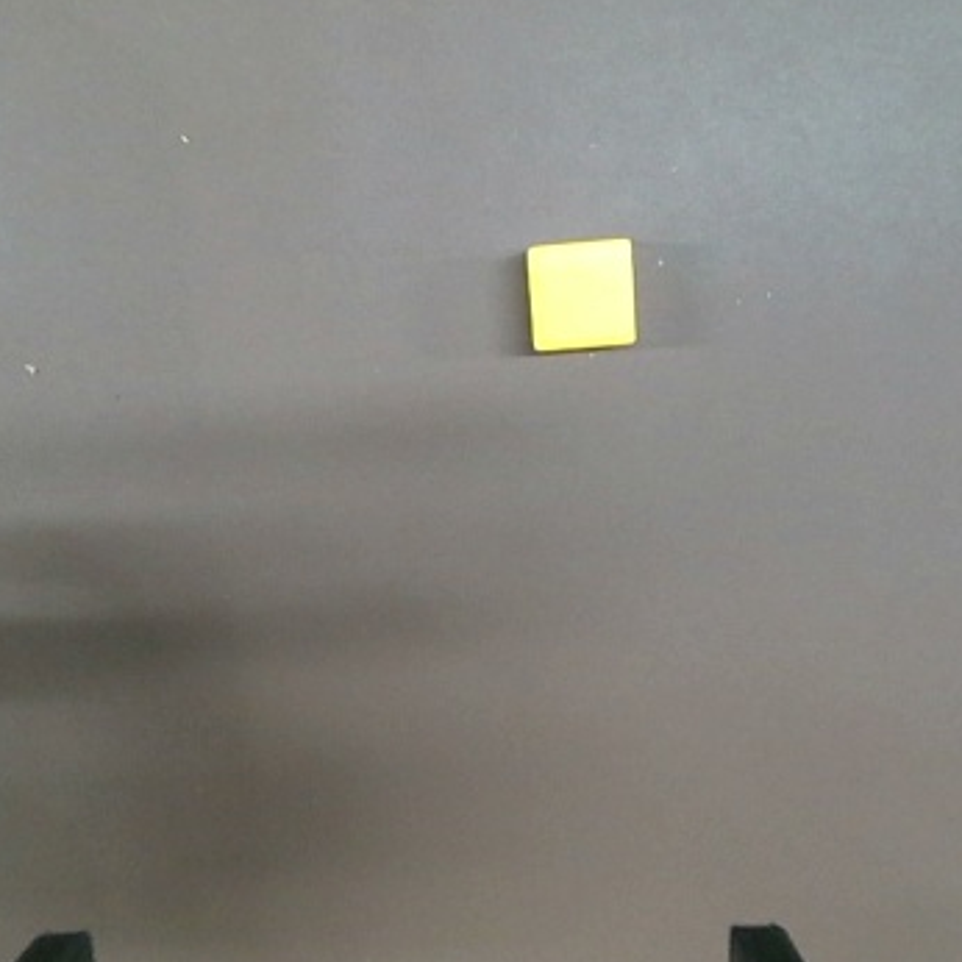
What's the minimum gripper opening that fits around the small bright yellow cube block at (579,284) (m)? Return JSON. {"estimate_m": 0.049}
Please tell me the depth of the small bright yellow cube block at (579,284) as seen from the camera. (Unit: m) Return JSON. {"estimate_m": 0.528}
